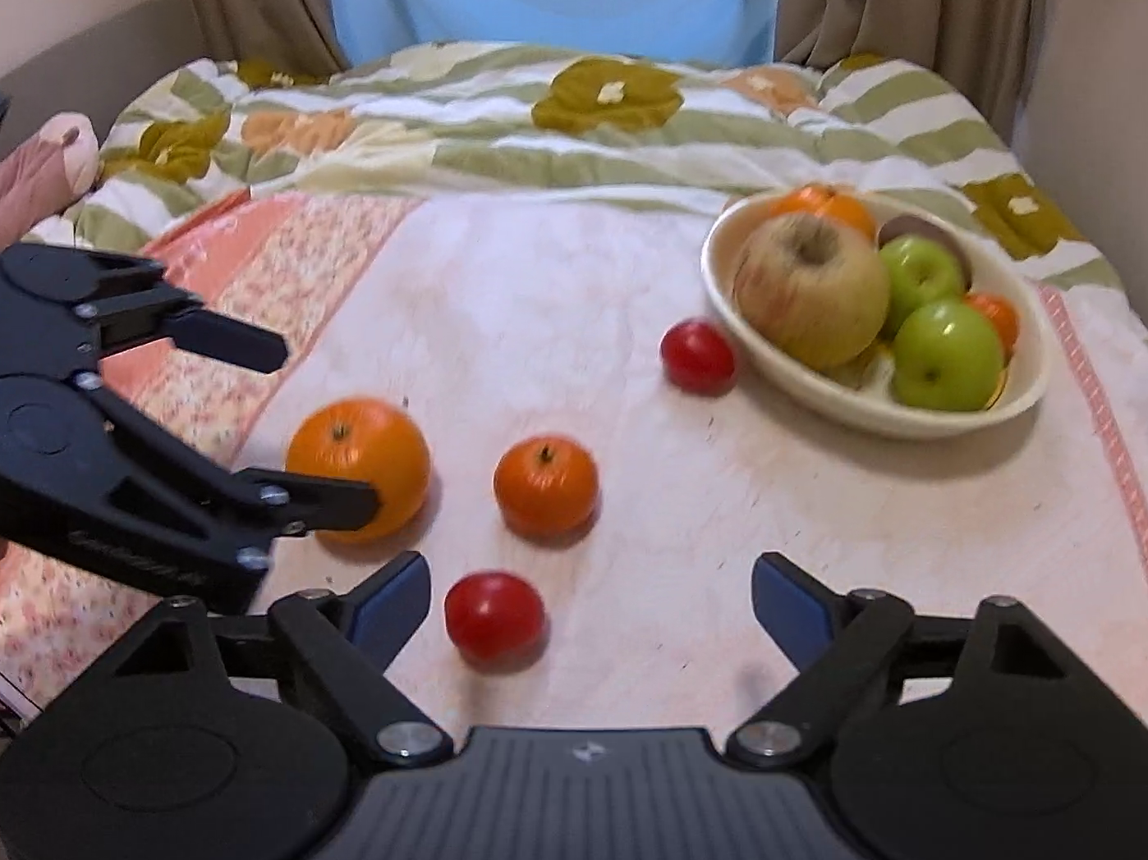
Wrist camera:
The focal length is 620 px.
**Suppose the image were accidentally flipped left-to-right. On which side of centre would the large orange at (360, 439) then be, left or right?**
Right

**Should someone behind the camera, looking the same way, grab the large orange at (360, 439) with their right or left hand if they want to reach across their body?**
Right

**If the red tomato at (698, 357) and the green apple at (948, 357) traded places in a tray, with the green apple moving to where the red tomato at (698, 357) is, which way in the image would the green apple move, left or right?**
Left

**Suppose a caption reads 'the red tomato at (698, 357) appears on the right side of the green apple'. Is the caption in error?**
Yes

